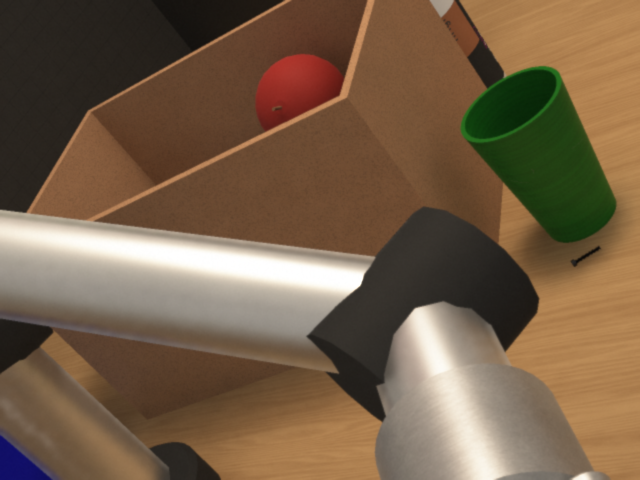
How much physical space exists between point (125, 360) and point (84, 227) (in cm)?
29.8

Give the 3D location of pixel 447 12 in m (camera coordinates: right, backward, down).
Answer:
(0.096, -0.802, -0.171)

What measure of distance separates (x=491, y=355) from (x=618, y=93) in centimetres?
41.6

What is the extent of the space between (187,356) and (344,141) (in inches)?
9.07

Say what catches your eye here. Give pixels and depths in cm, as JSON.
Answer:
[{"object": "cup", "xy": [541, 152], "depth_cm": 62.2}]

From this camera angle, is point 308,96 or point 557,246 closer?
point 557,246

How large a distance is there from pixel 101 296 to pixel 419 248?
0.146 m

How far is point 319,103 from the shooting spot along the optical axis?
2.476 feet

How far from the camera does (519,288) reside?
1.435 ft

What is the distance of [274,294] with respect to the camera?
0.452 meters

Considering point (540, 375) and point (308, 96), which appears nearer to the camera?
point (540, 375)

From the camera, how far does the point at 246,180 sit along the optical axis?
2.128 ft

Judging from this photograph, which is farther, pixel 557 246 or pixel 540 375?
pixel 557 246

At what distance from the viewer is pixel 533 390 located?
37.3cm

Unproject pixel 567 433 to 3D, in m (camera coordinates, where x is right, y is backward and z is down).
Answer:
(0.084, -0.361, 0.065)

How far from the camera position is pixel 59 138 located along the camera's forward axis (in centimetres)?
112.1

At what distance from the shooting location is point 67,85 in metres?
1.147

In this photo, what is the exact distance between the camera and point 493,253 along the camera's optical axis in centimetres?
43.4
